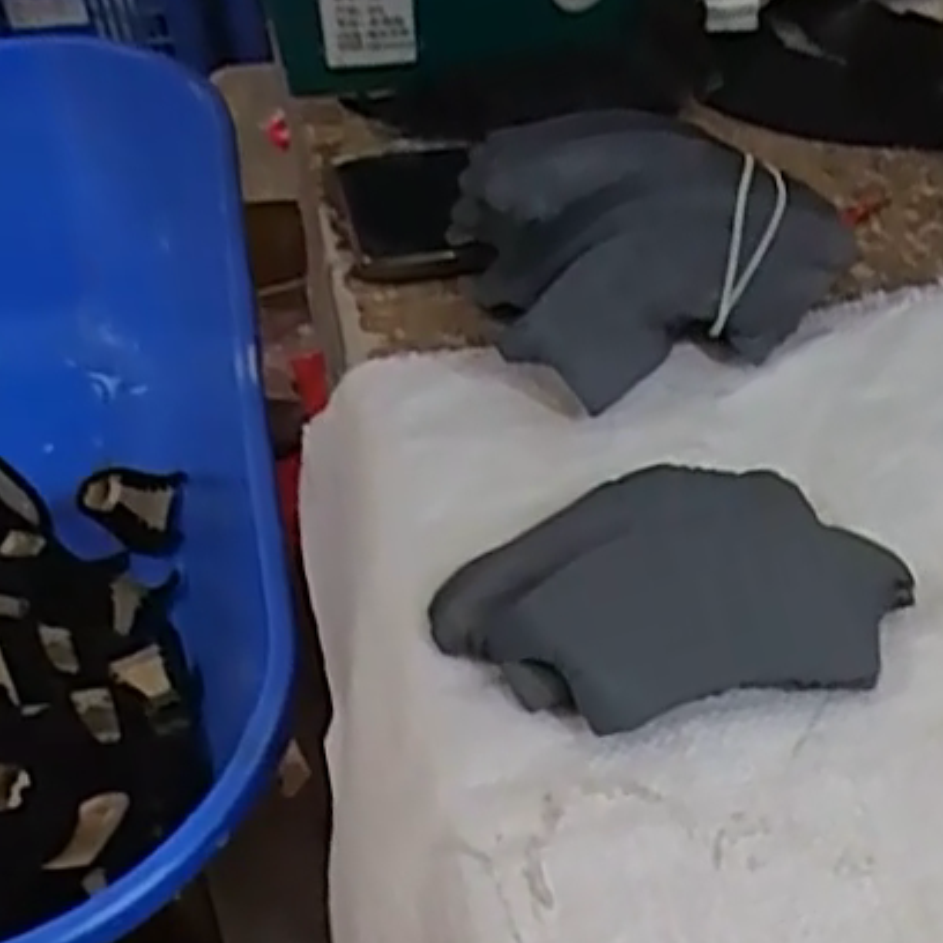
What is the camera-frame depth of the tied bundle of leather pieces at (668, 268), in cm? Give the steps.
Opposite edges: (450, 235), (852, 235)
Actual size across the line of sight: about 14.7 cm
Apparent size = 852 - 450 = 402 px
Focal length: about 1300 px
Depth = focal length * actual size / apparent size = 1300 * 14.7 / 402 = 47.5 cm
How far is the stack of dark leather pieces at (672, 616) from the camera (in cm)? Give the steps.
Opposite edges: (433, 639), (900, 558)
Actual size across the line of sight: about 14.4 cm
Apparent size = sqrt((900 - 433)^2 + (639 - 558)^2) = 474 px
Depth = focal length * actual size / apparent size = 1300 * 14.4 / 474 = 39.5 cm
